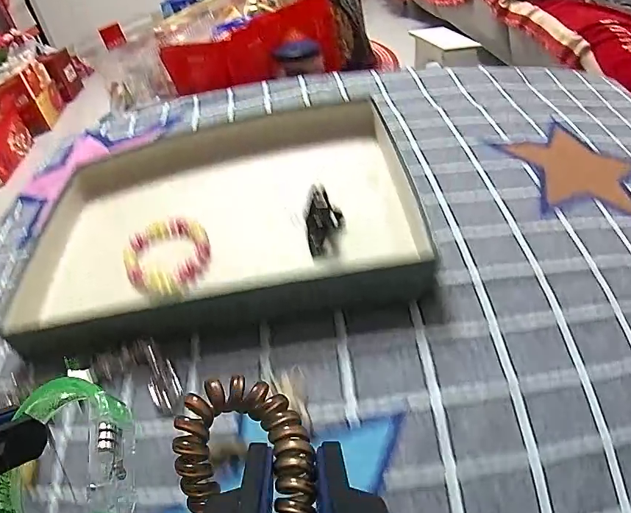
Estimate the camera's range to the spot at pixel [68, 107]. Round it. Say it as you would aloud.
Two hundred forty-nine centimetres

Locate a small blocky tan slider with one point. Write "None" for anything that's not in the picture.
None

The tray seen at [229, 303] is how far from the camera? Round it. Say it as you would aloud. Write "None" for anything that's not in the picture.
Twenty-five centimetres

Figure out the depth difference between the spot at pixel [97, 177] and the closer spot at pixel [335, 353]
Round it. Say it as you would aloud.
Sixteen centimetres

